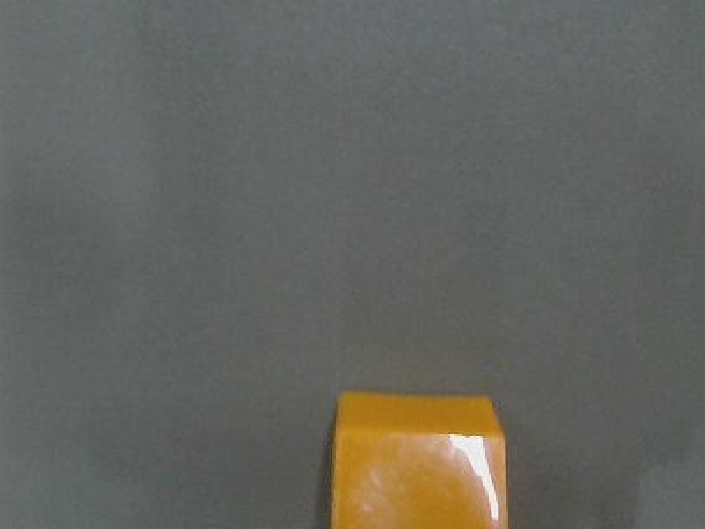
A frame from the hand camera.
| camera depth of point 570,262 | 0.166m |
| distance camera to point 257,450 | 0.176m |
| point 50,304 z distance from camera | 0.170m |
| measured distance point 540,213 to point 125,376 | 0.093m |
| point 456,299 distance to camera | 0.168m |
